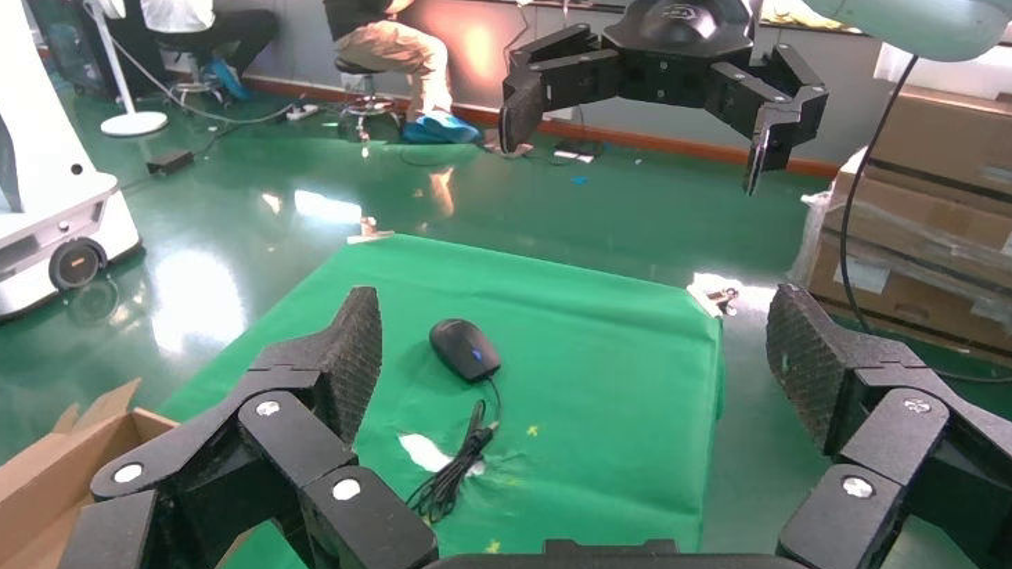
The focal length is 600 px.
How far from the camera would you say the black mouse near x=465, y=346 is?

72.9 centimetres

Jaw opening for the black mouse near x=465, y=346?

6.1 centimetres

